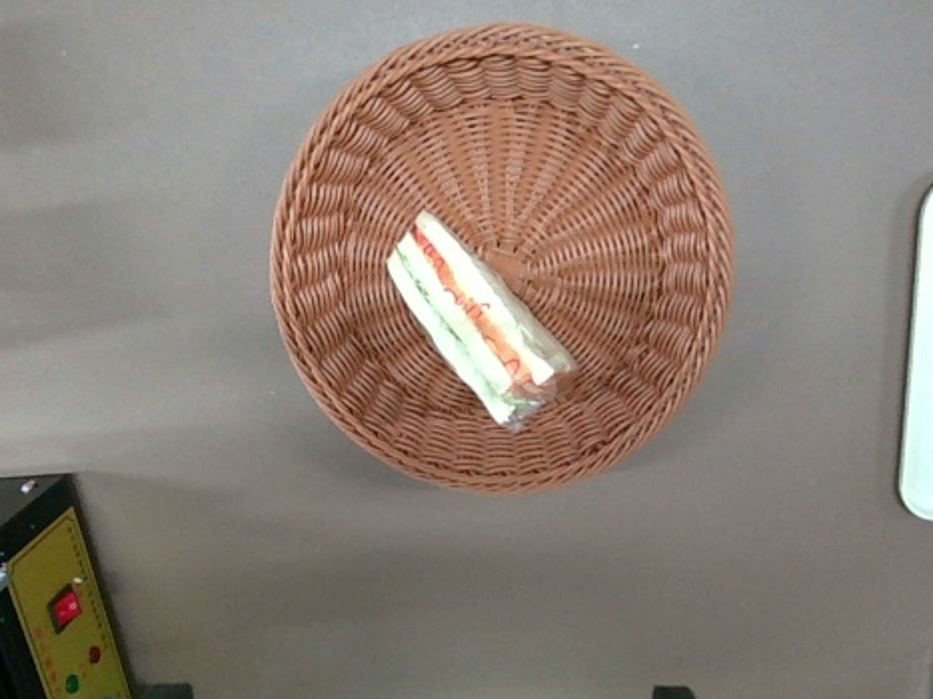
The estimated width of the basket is 0.290 meters.
